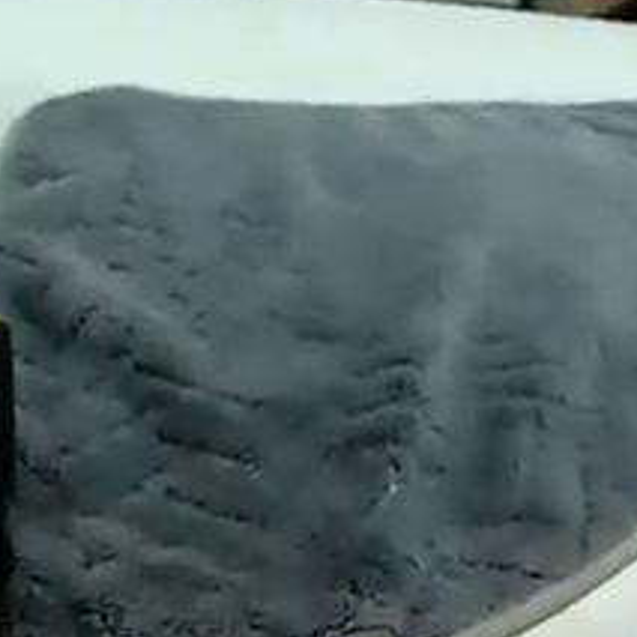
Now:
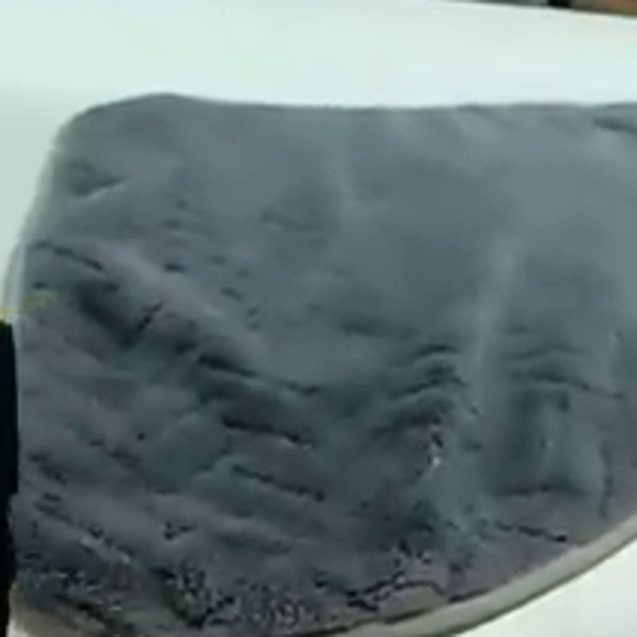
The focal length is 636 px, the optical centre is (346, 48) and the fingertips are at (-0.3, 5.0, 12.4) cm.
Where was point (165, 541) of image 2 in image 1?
[82, 571]
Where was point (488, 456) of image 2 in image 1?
[454, 480]
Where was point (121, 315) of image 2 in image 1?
[53, 316]
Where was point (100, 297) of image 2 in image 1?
[33, 296]
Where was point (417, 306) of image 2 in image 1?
[379, 311]
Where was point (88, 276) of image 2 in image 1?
[23, 274]
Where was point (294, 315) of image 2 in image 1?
[246, 319]
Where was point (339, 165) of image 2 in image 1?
[301, 161]
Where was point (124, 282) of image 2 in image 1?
[58, 281]
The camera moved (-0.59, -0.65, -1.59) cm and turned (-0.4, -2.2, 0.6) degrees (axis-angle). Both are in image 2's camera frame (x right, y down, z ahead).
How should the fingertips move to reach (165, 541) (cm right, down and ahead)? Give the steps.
Match in image 1: (82, 571)
Lens distortion: too large to triangulate
Estimated depth ≈ 9.2 cm
Right of the camera ≈ -3.5 cm
Down from the camera ≈ 9.6 cm
Offset = (right, down, depth) - fingertips = (-3.5, 9.6, 9.2) - (-0.3, 5.0, 12.4) = (-3.2, 4.6, -3.2) cm
Is that point where the fingertips would close? no
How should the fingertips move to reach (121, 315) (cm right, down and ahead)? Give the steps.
Match in image 1: (53, 316)
Lens distortion: too large to triangulate
Estimated depth ≈ 16.4 cm
Right of the camera ≈ -6.5 cm
Down from the camera ≈ 7.7 cm
Offset = (right, down, depth) - fingertips = (-6.5, 7.7, 16.4) - (-0.3, 5.0, 12.4) = (-6.2, 2.7, 4.0) cm
Is that point where the fingertips would close? no
